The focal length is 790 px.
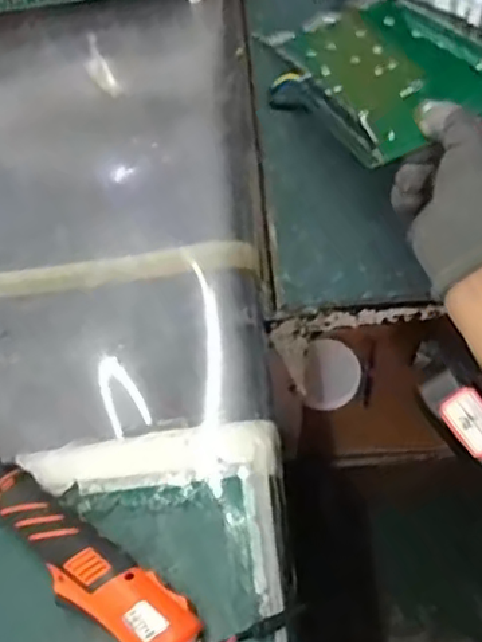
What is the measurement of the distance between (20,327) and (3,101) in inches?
12.65

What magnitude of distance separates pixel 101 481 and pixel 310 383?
487mm

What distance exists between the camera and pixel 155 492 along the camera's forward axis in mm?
584

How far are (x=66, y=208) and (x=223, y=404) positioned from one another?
235 millimetres

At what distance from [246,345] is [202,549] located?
0.557ft

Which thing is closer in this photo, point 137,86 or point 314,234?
point 314,234

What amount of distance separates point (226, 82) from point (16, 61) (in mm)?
239

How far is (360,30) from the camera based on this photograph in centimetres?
69.4

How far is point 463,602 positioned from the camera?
1239 millimetres

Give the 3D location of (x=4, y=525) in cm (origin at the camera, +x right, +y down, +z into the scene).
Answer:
(-17.3, 15.1, 56.8)

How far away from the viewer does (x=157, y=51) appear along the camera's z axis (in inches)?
34.02

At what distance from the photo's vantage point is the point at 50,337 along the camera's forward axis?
65.6cm

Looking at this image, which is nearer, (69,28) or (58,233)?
(58,233)

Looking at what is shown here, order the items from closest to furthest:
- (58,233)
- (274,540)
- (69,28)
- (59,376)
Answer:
(274,540), (59,376), (58,233), (69,28)

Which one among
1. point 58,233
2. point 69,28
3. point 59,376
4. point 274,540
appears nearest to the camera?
point 274,540

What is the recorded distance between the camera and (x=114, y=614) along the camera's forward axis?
0.517 metres

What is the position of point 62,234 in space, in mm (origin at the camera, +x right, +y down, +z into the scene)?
(-156, -74, 703)

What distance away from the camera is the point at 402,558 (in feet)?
4.286

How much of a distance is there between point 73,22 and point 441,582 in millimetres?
987

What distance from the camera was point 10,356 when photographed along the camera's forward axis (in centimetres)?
65.3

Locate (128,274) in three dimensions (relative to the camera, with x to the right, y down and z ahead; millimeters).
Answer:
(-96, -38, 680)

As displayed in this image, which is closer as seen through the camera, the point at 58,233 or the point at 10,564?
the point at 10,564

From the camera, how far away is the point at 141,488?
58.7 cm
